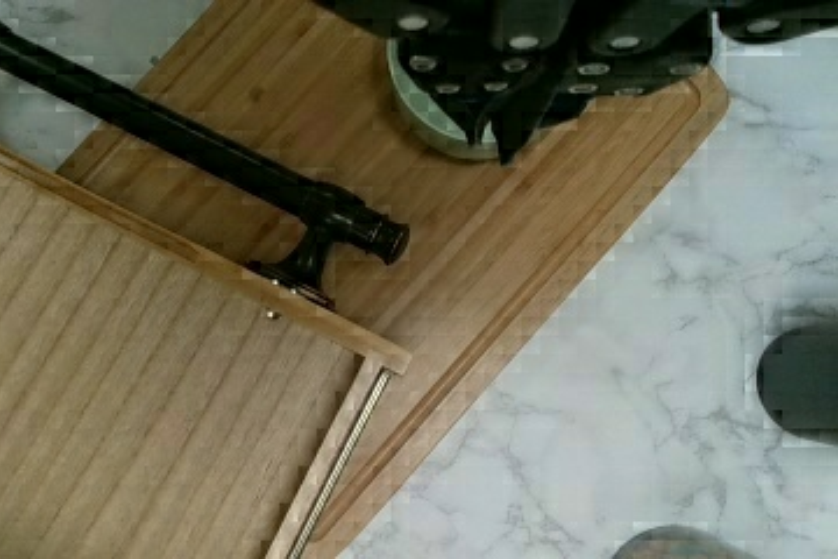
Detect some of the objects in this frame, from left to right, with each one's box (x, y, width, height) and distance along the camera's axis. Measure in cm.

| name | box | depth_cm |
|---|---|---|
| wooden cutting board | [61, 0, 668, 557] | 44.7 |
| gray round object | [386, 40, 112, 121] | 40.3 |

